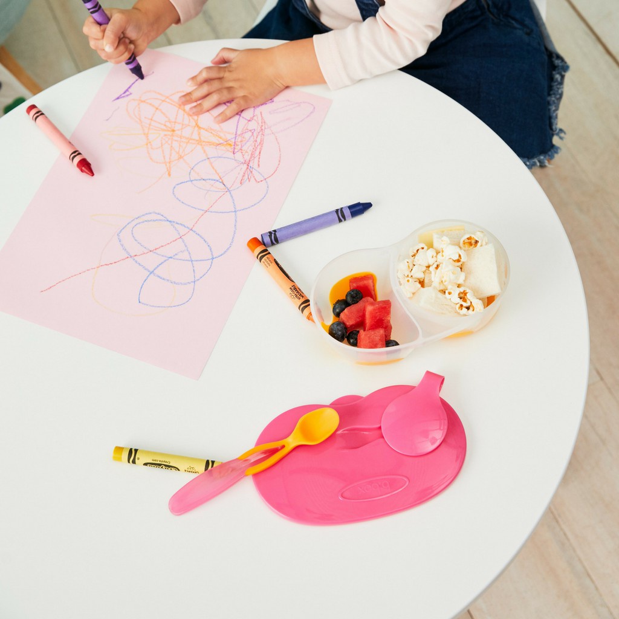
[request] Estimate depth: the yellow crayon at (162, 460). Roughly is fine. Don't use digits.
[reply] seven hundred eighteen millimetres
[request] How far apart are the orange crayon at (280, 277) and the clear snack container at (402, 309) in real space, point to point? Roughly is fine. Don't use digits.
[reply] one hundred ten millimetres
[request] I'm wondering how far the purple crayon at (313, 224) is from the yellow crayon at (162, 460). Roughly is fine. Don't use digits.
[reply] two hundred forty-eight millimetres
